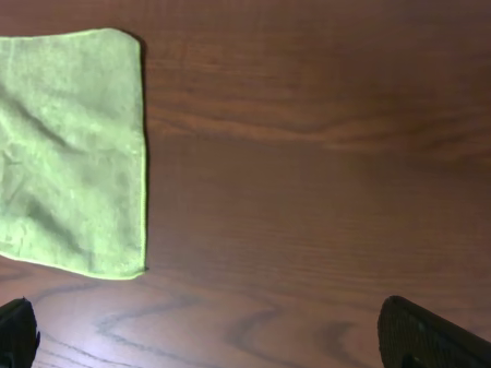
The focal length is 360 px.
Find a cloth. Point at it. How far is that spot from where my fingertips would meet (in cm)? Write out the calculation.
Where the fingertips would meet: pixel (201, 325), depth: about 9.5 cm
Cloth: pixel (26, 178), depth: about 41.8 cm
Forward = object depth - fingertip depth = 41.8 - 9.5 = 32.3 cm
Right of the fingertips: about -20.7 cm
Down from the fingertips: about -5.4 cm
Total distance = sqrt(forward^2 + right^2 + down^2) = sqrt(32.3^2 + (-20.7)^2 + (-5.4)^2) = 38.7 cm
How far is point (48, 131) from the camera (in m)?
0.424
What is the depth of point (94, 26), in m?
0.438
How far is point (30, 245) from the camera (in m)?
0.405
